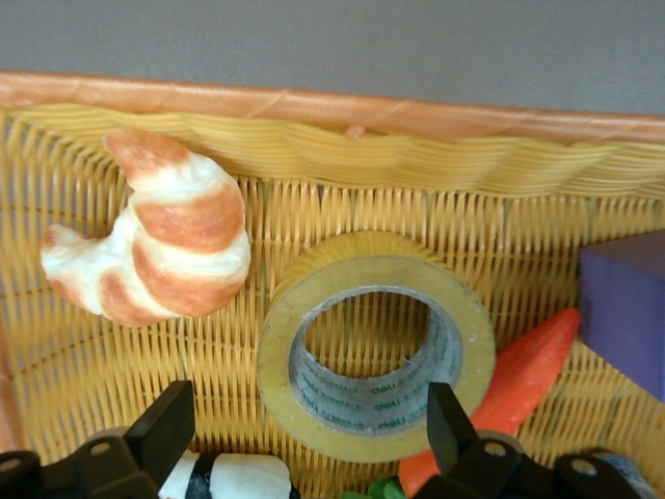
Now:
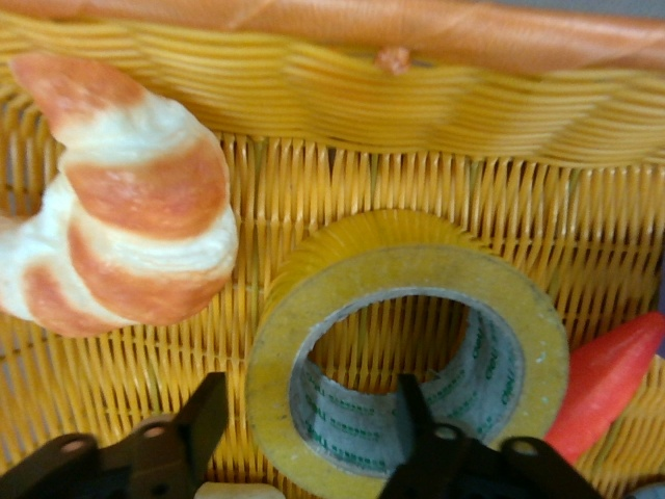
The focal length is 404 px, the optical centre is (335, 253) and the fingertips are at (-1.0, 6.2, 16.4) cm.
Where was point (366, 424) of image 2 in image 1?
[350, 399]
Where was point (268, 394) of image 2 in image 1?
[273, 366]
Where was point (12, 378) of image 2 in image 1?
[78, 363]
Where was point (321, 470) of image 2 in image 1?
[313, 428]
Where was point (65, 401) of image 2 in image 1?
[114, 384]
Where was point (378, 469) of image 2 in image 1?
[357, 428]
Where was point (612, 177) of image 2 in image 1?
[535, 204]
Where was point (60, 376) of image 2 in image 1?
[111, 363]
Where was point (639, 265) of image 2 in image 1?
[563, 272]
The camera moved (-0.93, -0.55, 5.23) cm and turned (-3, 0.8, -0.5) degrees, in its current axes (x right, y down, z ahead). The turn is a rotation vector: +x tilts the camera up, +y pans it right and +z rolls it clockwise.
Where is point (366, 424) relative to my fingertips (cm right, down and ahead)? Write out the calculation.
In image 1: (350, 399)
Lens distortion: small
With the camera's turn undone = (350, 399) rotated by (3, -0.8, 0.5) degrees = (343, 376)
Parallax in y = 376 − 424 = -48 px
Pixels from centre = 376 − 253 = 123 px
Depth = (focal length × move down − pixels from centre × move ahead) ÷ parallax = (404 × (-0.55) − 123 × 5.23) ÷ (-48) = (-222.2 − 643.29) ÷ (-48) = -865.49 ÷ (-48) = 18.0 cm
Right of the camera = (x − centre x) × depth ÷ focal length = (366 − 335) × 18.0 ÷ 404 = 1.4 cm
Down from the camera = (y − centre y) × depth ÷ focal length = (424 − 253) × 18.0 ÷ 404 = 7.6 cm
From the fingertips = (right, down, depth) − fingertips = (1.4, 7.6, 18.0) − (-1.0, 6.2, 16.4) = (2.4, 1.4, 1.6) cm
Between the fingers? maybe
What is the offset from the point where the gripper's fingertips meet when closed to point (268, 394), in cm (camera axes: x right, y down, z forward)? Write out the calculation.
In image 1: (273, 366)
Lens distortion: small
With the camera's turn undone = (273, 366) rotated by (3, -0.8, 0.5) degrees = (267, 343)
Parallax in y = 343 − 394 = -51 px
Pixels from centre = 343 − 253 = 90 px
Depth = (focal length × move down − pixels from centre × move ahead) ÷ parallax = (404 × (-0.55) − 90 × 5.23) ÷ (-51) = (-222.2 − 470.7) ÷ (-51) = -692.9 ÷ (-51) = 13.6 cm
Right of the camera = (x − centre x) × depth ÷ focal length = (268 − 335) × 13.6 ÷ 404 = -2.3 cm
Down from the camera = (y − centre y) × depth ÷ focal length = (394 − 253) × 13.6 ÷ 404 = 4.7 cm
From the fingertips = (right, down, depth) − fingertips = (-2.3, 4.7, 13.6) − (-1.0, 6.2, 16.4) = (-1.3, -1.5, -2.8) cm
Between the fingers? maybe
